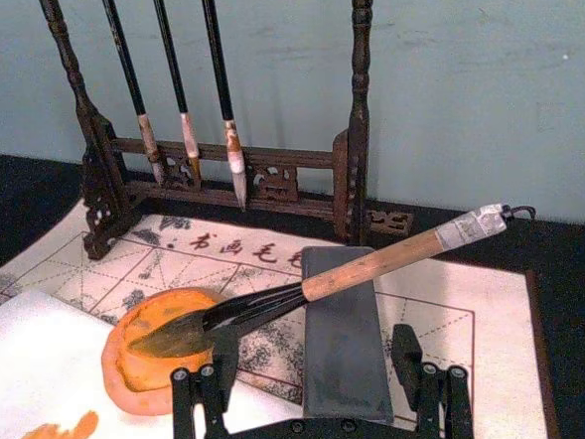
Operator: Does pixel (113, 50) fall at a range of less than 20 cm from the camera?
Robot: no
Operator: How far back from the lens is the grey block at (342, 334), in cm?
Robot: approx. 22 cm
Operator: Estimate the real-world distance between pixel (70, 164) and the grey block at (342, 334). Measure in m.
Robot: approx. 0.55 m
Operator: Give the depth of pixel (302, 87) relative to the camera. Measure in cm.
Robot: approx. 41 cm
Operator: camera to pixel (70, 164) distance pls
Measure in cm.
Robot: approx. 60 cm
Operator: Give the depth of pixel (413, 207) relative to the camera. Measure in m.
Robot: approx. 0.43 m
